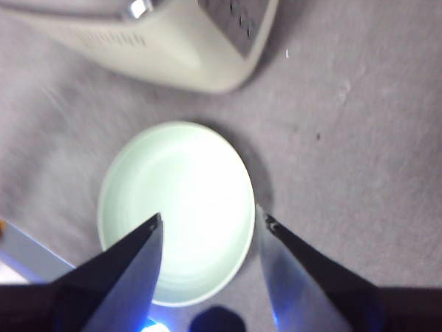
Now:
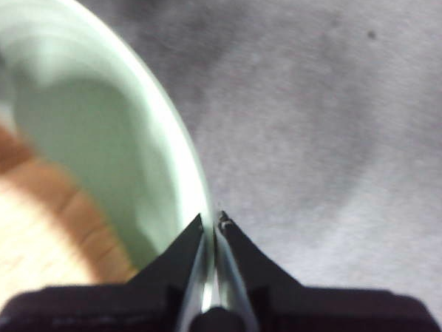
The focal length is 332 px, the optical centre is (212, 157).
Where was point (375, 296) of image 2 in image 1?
on the gripper
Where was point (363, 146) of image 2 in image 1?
[321, 207]
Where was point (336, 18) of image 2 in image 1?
[296, 128]
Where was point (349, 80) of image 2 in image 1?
[308, 165]
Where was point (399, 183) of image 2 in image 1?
[346, 231]
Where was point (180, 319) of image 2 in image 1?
on the gripper
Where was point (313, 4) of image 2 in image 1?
[282, 120]
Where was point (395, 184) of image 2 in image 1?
[343, 231]
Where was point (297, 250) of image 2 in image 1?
hidden
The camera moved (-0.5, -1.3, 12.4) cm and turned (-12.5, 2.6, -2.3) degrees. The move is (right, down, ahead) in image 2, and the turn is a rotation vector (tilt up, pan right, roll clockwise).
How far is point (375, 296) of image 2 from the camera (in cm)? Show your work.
In image 1: it moves with the camera, so can't triangulate
Depth ~ 5.7 cm
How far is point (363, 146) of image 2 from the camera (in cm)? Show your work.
In image 1: (321, 207)
Lens distortion: small
Without the rotation = (321, 207) rotated by (12.5, -2.6, 2.3) degrees = (303, 138)
Shift in x = 303 - 363 = -60 px
Pixels from centre = 303 - 212 = 91 px
Depth = (focal length * move right - pixels from centre * move ahead) / shift = (332 * (-0.5) - 91 * 12.4) / (-60) = (-166 - 1128.4) / (-60) = -1294.4 / (-60) = 21.6 cm
